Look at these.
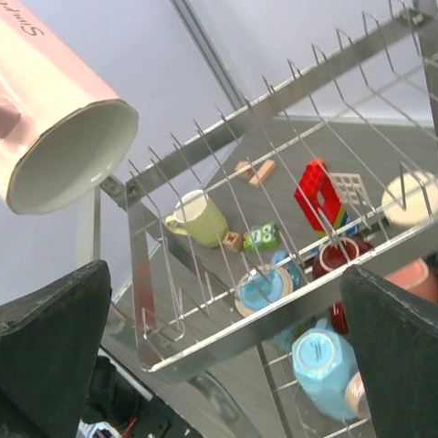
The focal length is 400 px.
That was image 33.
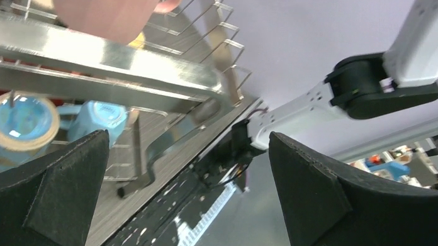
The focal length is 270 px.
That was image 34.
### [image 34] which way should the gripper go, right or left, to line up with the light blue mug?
left

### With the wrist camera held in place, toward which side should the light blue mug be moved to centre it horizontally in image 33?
left

